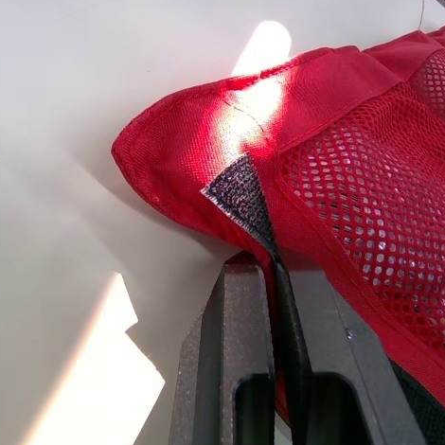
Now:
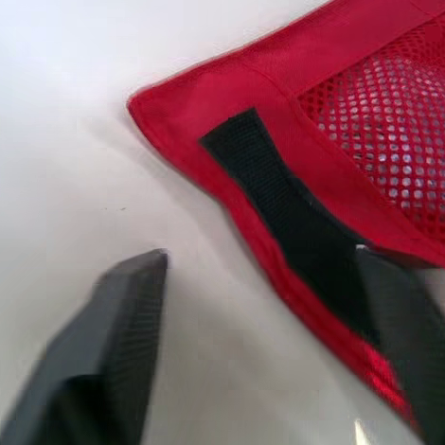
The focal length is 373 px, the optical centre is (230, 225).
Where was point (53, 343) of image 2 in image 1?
on the gripper
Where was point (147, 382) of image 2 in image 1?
on the gripper
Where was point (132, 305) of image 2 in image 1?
on the gripper
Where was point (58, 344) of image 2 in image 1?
on the gripper
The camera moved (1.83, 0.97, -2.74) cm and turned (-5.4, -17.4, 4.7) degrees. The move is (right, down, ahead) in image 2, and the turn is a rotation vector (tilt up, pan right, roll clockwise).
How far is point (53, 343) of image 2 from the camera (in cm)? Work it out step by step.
Match in image 1: it moves with the camera, so can't triangulate
Depth by eye: about 6.6 cm
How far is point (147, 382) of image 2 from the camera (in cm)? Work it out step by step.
Match in image 1: it moves with the camera, so can't triangulate
Depth by eye: about 7.6 cm
